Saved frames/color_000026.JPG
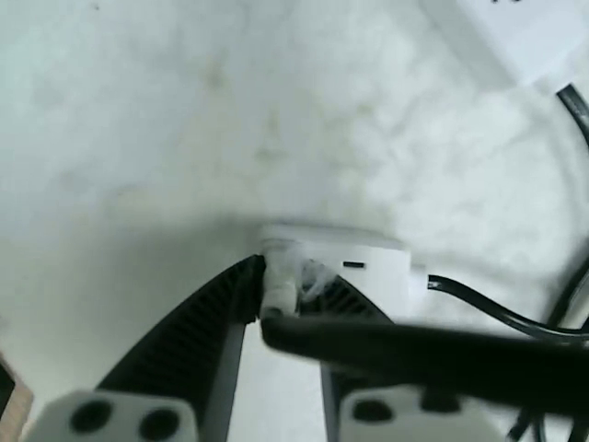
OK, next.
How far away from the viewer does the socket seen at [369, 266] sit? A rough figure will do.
Somewhere near 0.13 m.

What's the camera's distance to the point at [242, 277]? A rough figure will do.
Somewhere near 0.12 m.

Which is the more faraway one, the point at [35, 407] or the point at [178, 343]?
The point at [35, 407], it's more distant.

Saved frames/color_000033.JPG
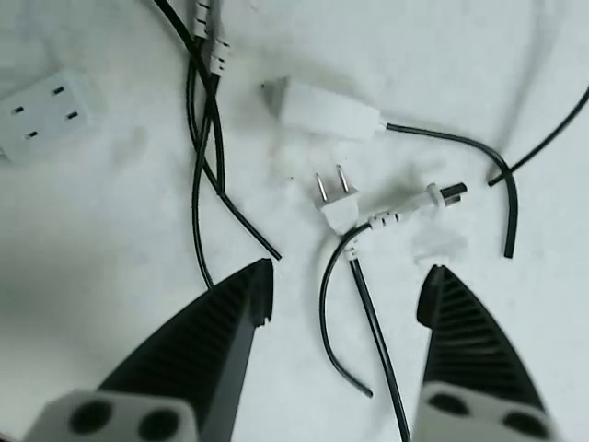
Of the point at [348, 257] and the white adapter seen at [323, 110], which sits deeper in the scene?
The point at [348, 257] is more distant.

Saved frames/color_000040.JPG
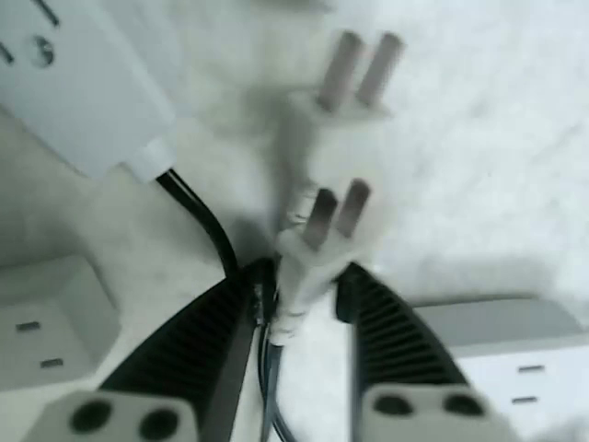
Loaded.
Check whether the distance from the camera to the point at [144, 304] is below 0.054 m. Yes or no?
No

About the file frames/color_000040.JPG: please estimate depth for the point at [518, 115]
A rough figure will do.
Estimated at 0.10 m.

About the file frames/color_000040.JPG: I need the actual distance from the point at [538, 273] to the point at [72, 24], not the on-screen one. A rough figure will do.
Best guess: 0.13 m.

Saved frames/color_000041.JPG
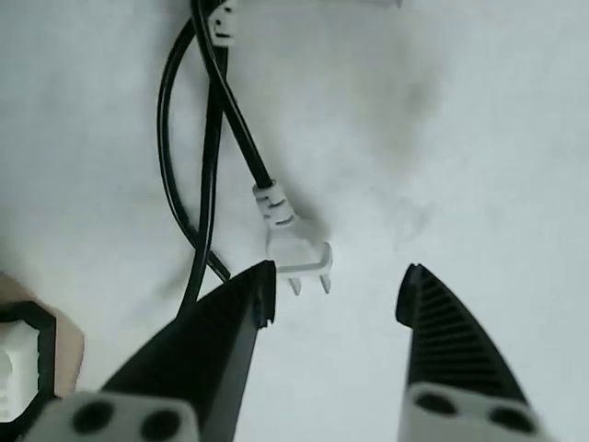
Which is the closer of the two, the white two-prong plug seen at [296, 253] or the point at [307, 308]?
The white two-prong plug seen at [296, 253] is closer.

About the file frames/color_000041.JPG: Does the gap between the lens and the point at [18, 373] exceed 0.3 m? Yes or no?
No

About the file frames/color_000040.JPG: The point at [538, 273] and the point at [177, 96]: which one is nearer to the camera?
The point at [177, 96], by the look of it.

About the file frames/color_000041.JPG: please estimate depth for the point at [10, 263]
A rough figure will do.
I'd say 0.17 m.

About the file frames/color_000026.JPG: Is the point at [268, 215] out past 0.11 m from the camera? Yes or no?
Yes

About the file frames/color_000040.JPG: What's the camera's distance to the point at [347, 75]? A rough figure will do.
I'd estimate 0.09 m.

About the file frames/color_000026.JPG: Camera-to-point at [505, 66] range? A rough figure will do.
It's about 0.13 m away.

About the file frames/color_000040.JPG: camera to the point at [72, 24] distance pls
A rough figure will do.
Looks like 0.07 m.

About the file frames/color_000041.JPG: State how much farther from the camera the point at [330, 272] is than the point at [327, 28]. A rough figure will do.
0.04 m behind.

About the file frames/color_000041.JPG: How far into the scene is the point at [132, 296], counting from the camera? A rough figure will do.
The depth is 0.18 m.

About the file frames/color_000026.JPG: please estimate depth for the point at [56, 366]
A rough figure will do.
I'd estimate 0.14 m.

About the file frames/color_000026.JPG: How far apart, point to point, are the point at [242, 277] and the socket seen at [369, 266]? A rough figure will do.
approx 0.04 m

